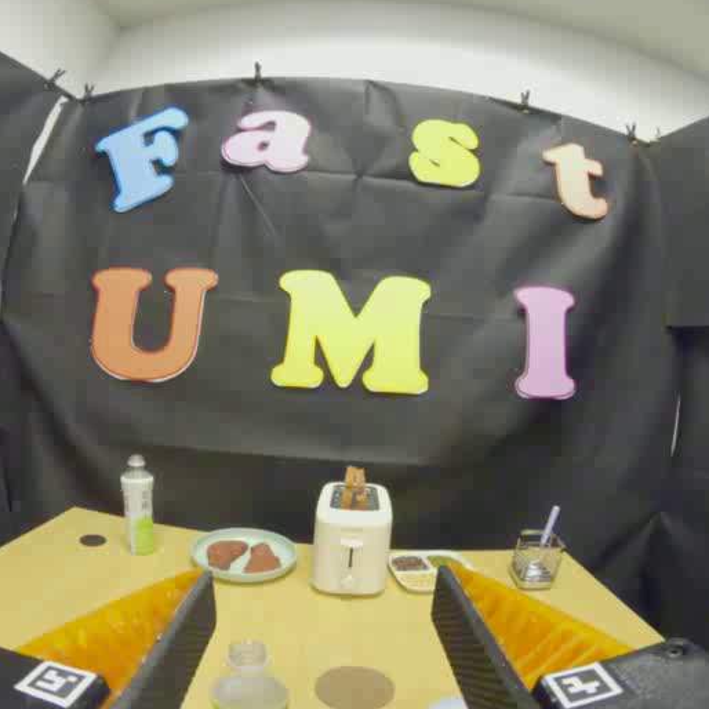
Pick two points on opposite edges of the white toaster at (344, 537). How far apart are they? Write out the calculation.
True span ≈ 12.0 cm
Opposite edges: (314, 536), (390, 541)
Span in pixels = sqrt((390 - 314)^2 + (541 - 536)^2) = 76 px
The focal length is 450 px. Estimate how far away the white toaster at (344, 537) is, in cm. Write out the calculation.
Distance from the camera = focal length * true span / span in pixels = 450 * 12.0 / 76 = 71.1 cm
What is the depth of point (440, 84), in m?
0.948
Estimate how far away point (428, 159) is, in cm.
95.6
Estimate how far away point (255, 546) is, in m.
0.820
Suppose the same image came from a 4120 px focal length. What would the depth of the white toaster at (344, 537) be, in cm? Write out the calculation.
Distance from the camera = focal length * true span / span in pixels = 4120 * 12.0 / 76 = 650.5 cm
